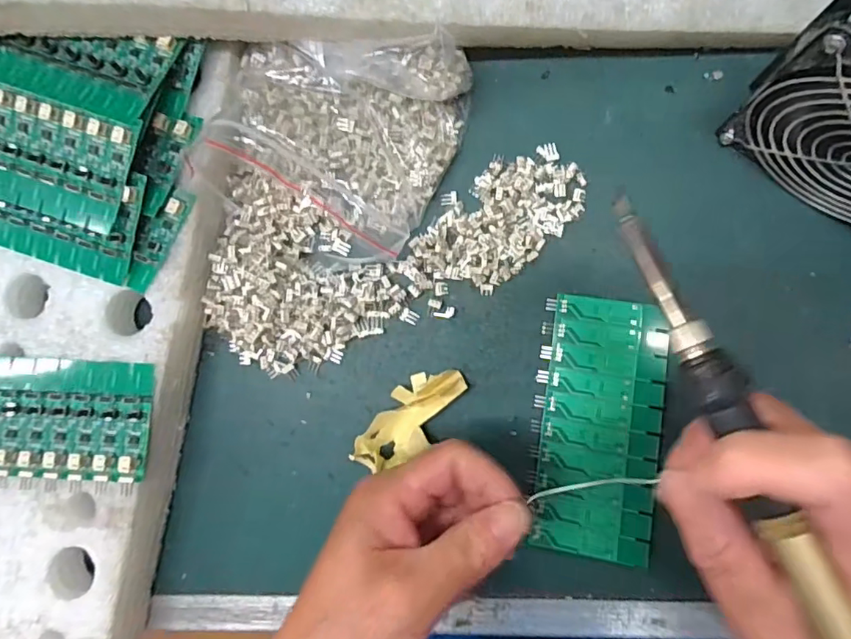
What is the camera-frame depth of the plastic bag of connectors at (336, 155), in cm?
30.3
